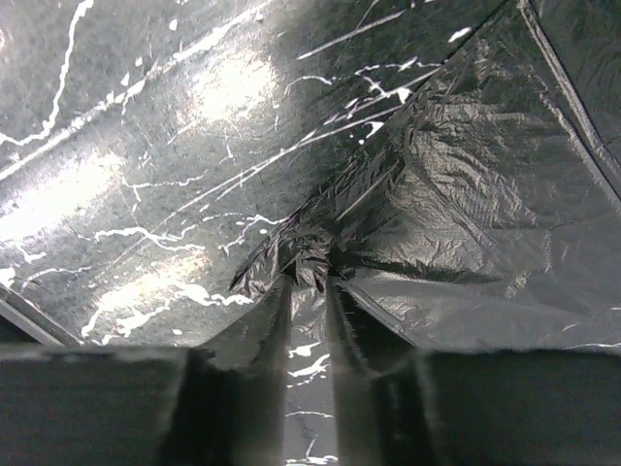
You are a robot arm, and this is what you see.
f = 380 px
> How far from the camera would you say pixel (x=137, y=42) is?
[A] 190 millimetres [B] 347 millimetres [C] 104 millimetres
C
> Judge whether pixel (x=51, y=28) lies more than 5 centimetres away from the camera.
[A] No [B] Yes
B
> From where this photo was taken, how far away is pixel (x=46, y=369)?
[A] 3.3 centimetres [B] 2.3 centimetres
A
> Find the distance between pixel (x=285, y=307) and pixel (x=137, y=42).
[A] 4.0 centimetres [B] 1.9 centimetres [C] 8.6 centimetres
C
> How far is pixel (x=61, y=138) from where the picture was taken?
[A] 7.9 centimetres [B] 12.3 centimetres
B
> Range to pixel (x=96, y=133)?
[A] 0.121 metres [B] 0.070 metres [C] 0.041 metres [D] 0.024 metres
A
